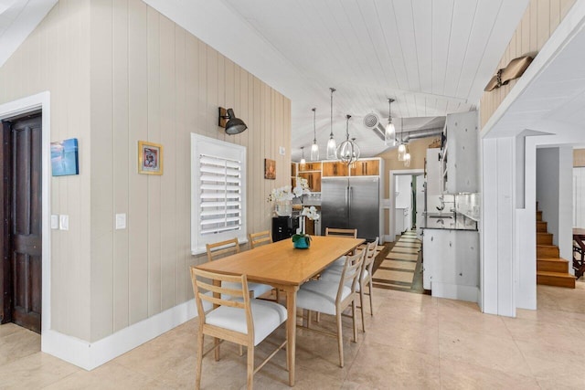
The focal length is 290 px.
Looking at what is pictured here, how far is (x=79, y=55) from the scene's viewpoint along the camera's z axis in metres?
2.15

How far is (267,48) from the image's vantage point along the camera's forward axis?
3225 millimetres

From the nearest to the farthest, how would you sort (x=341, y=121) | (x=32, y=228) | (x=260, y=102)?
(x=32, y=228), (x=260, y=102), (x=341, y=121)

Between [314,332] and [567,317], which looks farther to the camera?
[567,317]

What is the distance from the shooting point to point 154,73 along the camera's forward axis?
2.57 meters

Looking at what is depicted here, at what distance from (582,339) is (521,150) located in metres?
1.94

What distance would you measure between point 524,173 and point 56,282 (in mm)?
4716

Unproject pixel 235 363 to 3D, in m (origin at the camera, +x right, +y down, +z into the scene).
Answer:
(-0.43, 1.28, 2.19)

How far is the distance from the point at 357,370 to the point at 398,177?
8.43 meters

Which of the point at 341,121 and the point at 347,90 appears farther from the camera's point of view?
the point at 341,121

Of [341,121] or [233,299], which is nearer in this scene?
[233,299]

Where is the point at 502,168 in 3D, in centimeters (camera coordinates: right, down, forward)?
(221, -28, 304)

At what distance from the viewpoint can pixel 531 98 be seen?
184cm

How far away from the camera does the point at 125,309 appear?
92.4 inches

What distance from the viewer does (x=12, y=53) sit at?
8.46ft

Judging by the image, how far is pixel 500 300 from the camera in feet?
10.0

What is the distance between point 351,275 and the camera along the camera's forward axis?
2.23 metres

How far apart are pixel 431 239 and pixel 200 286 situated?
299 cm

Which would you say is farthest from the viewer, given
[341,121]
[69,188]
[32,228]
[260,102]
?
[341,121]

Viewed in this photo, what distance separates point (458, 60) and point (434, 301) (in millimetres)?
2638

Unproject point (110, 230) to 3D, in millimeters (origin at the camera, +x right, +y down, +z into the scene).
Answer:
(-1411, 276, 2230)

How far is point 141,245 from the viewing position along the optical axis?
246 centimetres

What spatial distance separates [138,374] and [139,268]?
79 centimetres
